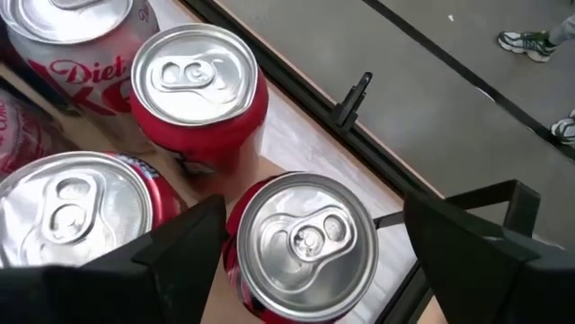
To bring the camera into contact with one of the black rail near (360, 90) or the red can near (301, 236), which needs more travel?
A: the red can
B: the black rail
B
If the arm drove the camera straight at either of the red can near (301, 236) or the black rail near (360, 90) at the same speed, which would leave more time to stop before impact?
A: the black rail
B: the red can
A
